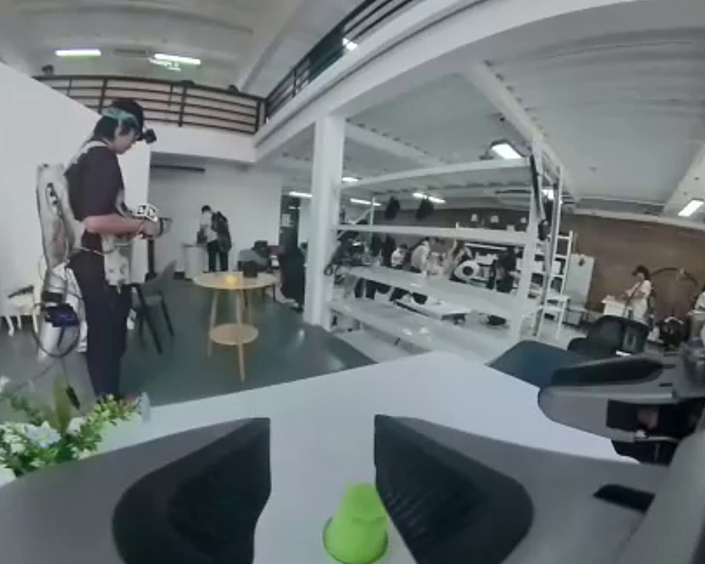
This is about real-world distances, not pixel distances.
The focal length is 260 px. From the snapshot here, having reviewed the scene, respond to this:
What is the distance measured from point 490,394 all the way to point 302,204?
259.38 inches

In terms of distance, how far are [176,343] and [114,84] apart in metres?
4.682

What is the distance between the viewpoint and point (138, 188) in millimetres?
2419

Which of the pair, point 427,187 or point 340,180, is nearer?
point 427,187

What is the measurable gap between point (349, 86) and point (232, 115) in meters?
3.184

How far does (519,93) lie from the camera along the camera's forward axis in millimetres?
2193

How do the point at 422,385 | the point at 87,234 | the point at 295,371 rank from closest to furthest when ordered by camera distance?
the point at 422,385, the point at 87,234, the point at 295,371

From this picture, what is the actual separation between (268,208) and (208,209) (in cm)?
146.1

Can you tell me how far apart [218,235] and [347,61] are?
408.1cm

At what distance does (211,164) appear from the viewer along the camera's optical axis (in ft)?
15.920

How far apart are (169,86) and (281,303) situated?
14.513 feet

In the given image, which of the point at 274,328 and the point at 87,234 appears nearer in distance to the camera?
the point at 87,234

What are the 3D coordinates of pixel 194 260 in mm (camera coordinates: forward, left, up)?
(4953, 3312, 474)

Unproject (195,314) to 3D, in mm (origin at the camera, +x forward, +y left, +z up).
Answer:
(3042, 2016, -418)

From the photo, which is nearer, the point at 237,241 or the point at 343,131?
the point at 343,131

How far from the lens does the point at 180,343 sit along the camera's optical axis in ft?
7.193

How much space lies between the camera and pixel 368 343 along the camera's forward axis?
2.941 m

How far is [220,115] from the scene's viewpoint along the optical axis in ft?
13.484

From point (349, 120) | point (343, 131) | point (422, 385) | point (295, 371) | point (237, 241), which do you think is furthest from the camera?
point (237, 241)

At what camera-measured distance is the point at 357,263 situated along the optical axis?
110.78 inches

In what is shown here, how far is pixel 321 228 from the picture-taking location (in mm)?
2882

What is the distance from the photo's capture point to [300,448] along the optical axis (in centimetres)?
37.2

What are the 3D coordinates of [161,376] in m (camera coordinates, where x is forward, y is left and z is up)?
(1.607, 1.418, -0.718)
